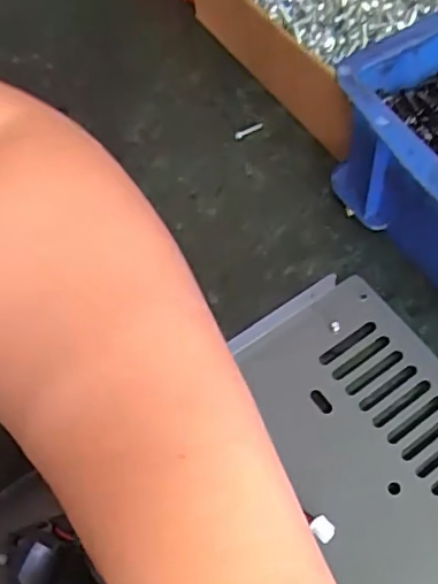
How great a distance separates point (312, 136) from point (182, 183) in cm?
8.5

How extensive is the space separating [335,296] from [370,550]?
0.124m

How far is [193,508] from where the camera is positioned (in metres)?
0.155

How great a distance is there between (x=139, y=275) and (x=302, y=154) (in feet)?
0.769

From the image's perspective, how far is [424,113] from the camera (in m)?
0.336

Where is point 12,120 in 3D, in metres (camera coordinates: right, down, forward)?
(-0.061, -0.051, 0.214)

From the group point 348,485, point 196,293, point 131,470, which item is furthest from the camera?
point 348,485

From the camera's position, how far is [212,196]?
1.277 ft

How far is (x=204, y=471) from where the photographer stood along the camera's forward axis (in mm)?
160

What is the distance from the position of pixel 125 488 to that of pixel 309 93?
28.8 centimetres

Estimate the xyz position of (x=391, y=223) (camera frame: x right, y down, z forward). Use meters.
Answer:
(0.094, -0.037, 0.358)

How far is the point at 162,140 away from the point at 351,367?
0.612 feet

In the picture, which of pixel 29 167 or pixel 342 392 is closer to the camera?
pixel 29 167

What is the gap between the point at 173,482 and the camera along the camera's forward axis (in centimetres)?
15.9

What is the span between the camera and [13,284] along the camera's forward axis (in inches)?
7.29

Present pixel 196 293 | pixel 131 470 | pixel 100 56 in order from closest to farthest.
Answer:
pixel 131 470, pixel 196 293, pixel 100 56

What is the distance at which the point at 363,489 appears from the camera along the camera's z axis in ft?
0.943

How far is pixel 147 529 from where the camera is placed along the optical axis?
156mm

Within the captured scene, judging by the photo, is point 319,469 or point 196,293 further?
point 319,469

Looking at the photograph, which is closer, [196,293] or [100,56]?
[196,293]

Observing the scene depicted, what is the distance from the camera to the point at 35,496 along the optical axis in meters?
0.286

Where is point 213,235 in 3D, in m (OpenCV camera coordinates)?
(-0.002, -0.031, 0.376)

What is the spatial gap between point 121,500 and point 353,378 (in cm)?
17.6
